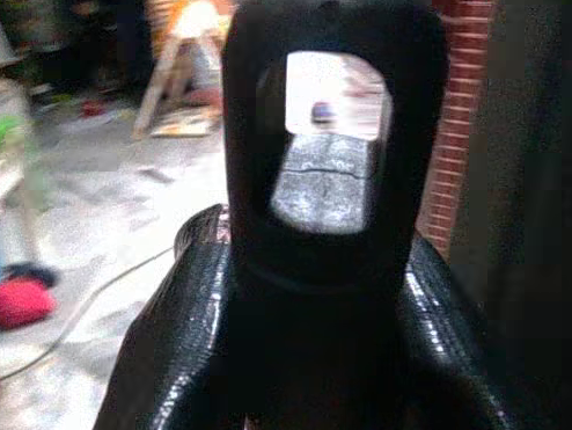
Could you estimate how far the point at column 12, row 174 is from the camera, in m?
It's roughly 1.10 metres from the lens.
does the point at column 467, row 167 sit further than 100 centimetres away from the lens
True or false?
false
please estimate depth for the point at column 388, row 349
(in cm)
Roughly 7 centimetres from the viewpoint.
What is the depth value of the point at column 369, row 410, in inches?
The camera is 3 inches from the point at column 369, row 410.
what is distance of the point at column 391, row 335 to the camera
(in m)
Its depth is about 0.06 metres.
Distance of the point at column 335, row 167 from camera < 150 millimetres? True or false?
true
